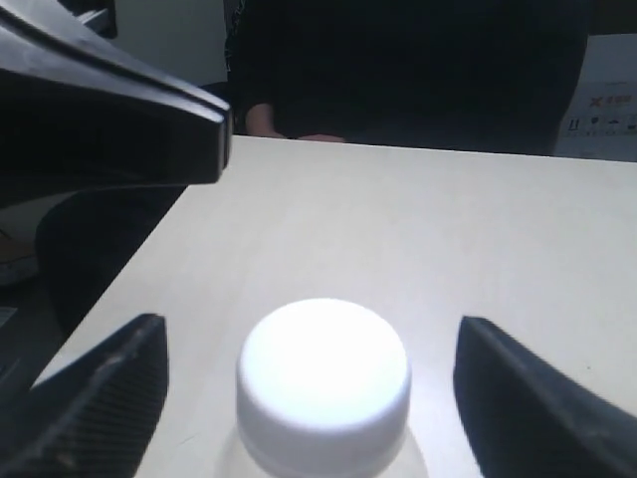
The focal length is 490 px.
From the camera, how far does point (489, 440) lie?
0.321 feet

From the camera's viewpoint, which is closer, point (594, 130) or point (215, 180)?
point (215, 180)

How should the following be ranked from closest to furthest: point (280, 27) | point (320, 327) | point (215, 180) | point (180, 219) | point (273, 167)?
point (320, 327), point (215, 180), point (180, 219), point (273, 167), point (280, 27)

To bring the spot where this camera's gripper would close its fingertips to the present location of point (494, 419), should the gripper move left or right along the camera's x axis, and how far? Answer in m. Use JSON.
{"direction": "right", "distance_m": 0.035}

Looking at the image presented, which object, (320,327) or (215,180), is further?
(215,180)

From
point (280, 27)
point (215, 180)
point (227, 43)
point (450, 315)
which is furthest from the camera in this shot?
point (227, 43)

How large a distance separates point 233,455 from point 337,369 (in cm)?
3.7

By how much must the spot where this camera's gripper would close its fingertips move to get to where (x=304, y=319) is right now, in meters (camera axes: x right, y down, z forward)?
(-0.003, -0.008, -0.001)

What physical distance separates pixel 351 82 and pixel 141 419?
0.707 meters

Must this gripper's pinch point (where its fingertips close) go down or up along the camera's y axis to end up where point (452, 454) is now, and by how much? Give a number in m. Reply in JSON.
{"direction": "down", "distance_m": 0.093}

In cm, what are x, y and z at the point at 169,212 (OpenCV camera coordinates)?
(-14.3, -0.6, 47.8)

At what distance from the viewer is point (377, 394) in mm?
100

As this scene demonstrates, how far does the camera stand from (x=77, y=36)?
14.1 centimetres

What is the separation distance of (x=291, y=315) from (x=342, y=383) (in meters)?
0.024

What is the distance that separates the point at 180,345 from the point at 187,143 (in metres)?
0.223

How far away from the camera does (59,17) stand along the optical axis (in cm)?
14.4

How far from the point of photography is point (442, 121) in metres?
0.751

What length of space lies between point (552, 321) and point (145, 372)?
325 millimetres

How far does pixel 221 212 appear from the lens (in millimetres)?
479

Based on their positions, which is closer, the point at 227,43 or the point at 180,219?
the point at 180,219

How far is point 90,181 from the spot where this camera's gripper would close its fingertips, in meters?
0.082

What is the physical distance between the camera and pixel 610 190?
525 millimetres

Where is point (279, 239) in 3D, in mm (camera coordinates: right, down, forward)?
(-34, 19, 438)

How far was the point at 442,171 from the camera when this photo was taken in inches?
22.14

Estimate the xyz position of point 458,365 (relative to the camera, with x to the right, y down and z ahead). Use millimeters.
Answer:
(33, 34, 114)

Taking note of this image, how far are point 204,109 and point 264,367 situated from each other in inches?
2.92

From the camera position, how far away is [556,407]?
0.258ft
